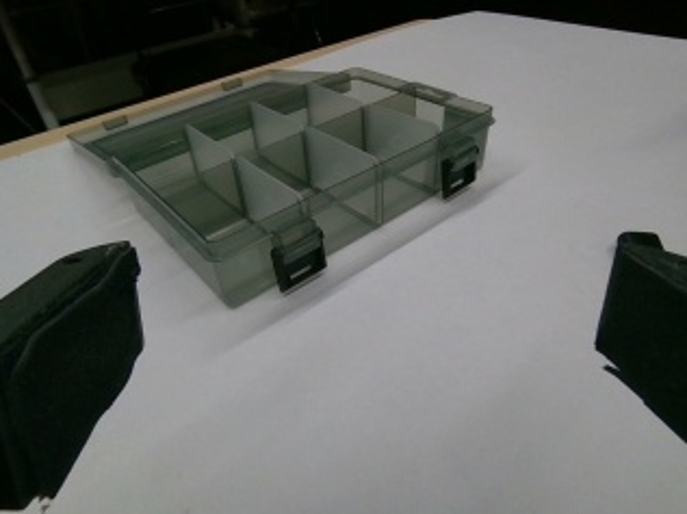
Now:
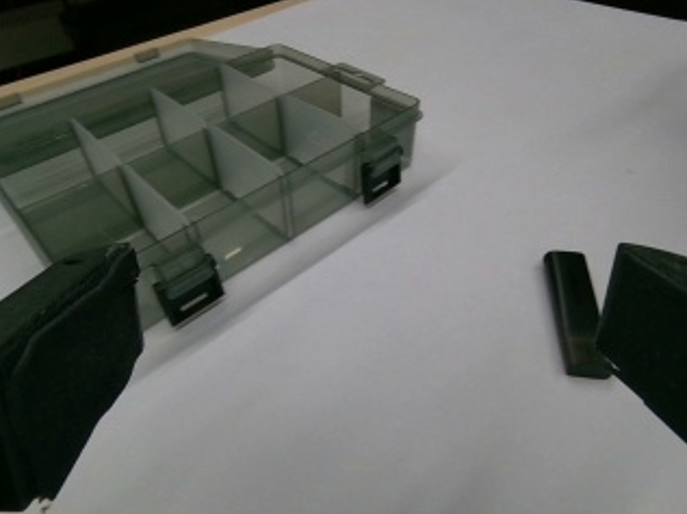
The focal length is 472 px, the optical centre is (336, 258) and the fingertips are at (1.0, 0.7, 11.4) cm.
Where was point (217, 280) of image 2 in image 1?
[322, 253]
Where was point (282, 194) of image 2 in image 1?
[377, 180]
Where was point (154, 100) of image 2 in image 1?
[253, 113]
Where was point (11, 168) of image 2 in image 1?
[137, 165]
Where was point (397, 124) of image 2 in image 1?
[472, 127]
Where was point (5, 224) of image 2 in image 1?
[129, 214]
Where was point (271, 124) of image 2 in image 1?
[356, 131]
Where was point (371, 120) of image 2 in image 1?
[445, 127]
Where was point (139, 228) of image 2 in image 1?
[241, 218]
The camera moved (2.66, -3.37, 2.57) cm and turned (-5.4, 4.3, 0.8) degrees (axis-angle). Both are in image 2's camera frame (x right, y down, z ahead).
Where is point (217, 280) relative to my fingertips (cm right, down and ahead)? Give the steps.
Same point in image 1: (322, 253)
Lens distortion: small
Without the rotation = (322, 253) rotated by (5.4, -4.3, -0.8) degrees = (286, 209)
Disparity in y = 209 - 280 = -71 px
Pixels from centre = 209 - 258 = -49 px
Depth = (focal length * move down - pixels from centre * move ahead) / disparity = (472 * (-3.37) - (-49) * 2.57) / (-71) = (-1590.64 - (-125.93)) / (-71) = -1464.71 / (-71) = 20.6 cm
Right of the camera = (x - centre x) * depth / focal length = (217 - 336) * 20.6 / 472 = -5.2 cm
Down from the camera = (y - centre y) * depth / focal length = (280 - 258) * 20.6 / 472 = 1.0 cm
Offset = (right, down, depth) - fingertips = (-5.2, 1.0, 20.6) - (1.0, 0.7, 11.4) = (-6.2, 0.3, 9.2) cm
Between the fingers? no
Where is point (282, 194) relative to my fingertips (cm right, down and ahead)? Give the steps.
Same point in image 1: (377, 180)
Lens distortion: small
Without the rotation = (377, 180) rotated by (5.4, -4.3, -0.8) degrees = (340, 133)
Disparity in y = 133 - 194 = -61 px
Pixels from centre = 133 - 258 = -125 px
Depth = (focal length * move down - pixels from centre * move ahead) / disparity = (472 * (-3.37) - (-125) * 2.57) / (-61) = (-1590.64 - (-321.25)) / (-61) = -1269.39 / (-61) = 20.8 cm
Right of the camera = (x - centre x) * depth / focal length = (282 - 336) * 20.8 / 472 = -2.4 cm
Down from the camera = (y - centre y) * depth / focal length = (194 - 258) * 20.8 / 472 = -2.8 cm
Offset = (right, down, depth) - fingertips = (-2.4, -2.8, 20.8) - (1.0, 0.7, 11.4) = (-3.4, -3.5, 9.4) cm
Between the fingers? no
